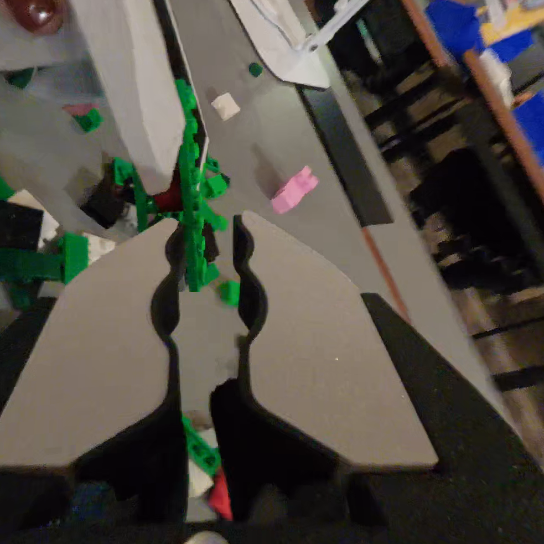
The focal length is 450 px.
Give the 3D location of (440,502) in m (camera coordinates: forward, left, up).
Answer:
(0.064, -0.021, -0.030)

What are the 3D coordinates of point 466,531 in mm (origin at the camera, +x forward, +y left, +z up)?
(61, -23, -32)

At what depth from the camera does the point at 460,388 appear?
0.263ft

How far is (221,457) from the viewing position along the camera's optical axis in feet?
0.629

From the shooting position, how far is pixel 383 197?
1.793ft

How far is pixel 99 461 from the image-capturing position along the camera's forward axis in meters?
0.063

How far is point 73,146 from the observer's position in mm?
200

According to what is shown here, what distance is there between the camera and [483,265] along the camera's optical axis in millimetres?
1629

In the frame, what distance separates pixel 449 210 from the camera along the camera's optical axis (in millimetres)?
1740

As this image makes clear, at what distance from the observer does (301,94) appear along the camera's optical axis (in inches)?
18.98

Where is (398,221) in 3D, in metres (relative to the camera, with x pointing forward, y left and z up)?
(0.554, -0.143, 0.063)

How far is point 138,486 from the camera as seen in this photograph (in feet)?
0.238
